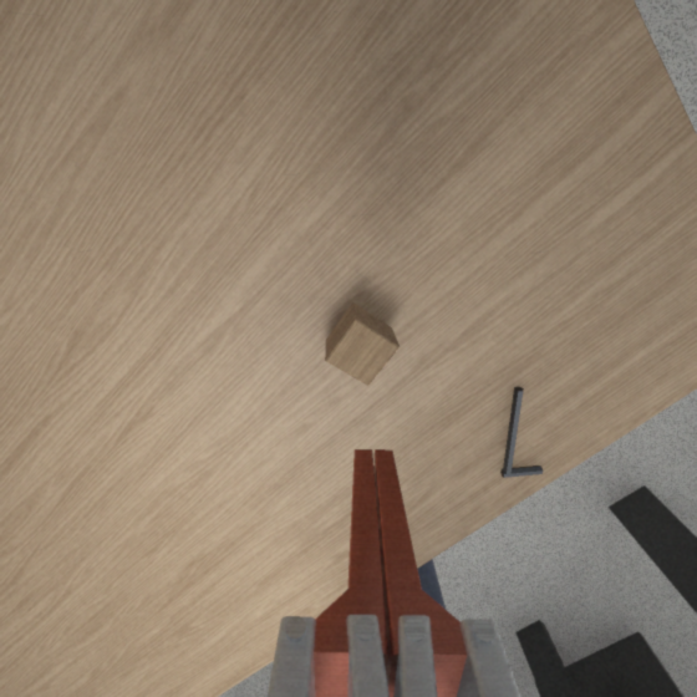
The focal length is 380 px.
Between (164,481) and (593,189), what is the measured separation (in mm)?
370

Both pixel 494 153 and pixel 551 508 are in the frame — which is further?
pixel 551 508

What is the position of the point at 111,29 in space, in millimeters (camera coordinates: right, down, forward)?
(-116, -156, 184)

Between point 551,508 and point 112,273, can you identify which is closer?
point 112,273

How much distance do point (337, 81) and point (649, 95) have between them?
0.172m

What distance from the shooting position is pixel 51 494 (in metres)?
0.307

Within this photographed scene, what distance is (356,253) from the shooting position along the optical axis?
0.774 feet

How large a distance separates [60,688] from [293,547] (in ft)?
1.172

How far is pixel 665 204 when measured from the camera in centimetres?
23.3

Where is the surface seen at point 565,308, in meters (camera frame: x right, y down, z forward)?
(0.150, -0.028, 0.259)

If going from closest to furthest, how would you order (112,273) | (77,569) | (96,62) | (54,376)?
1. (96,62)
2. (112,273)
3. (54,376)
4. (77,569)

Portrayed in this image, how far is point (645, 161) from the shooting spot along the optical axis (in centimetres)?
22.1

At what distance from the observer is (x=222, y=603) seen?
379 millimetres

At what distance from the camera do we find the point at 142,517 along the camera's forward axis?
1.060 ft

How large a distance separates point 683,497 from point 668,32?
5.035 feet

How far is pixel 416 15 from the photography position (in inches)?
7.37

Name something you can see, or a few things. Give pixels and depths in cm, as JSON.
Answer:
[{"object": "cube", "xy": [360, 345], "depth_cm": 22.7}, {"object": "hex key", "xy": [512, 442], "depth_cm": 29.9}]

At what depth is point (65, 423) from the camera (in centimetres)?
27.9
